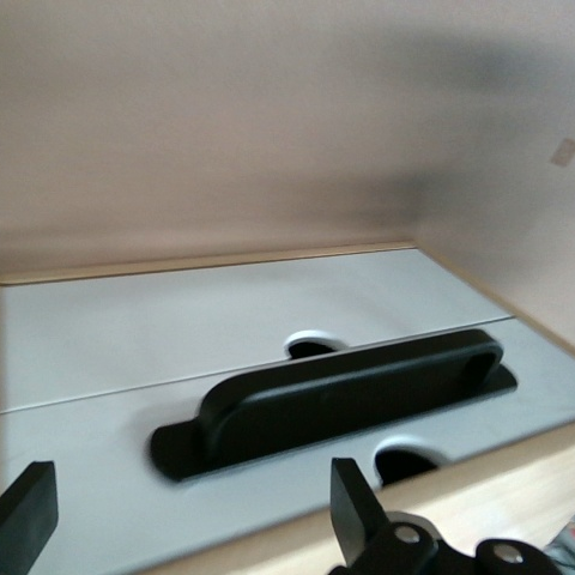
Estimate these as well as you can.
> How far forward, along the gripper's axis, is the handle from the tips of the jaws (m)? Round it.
0.05
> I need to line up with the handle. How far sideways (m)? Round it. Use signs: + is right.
0.06
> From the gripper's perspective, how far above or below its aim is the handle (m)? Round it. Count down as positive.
-0.01
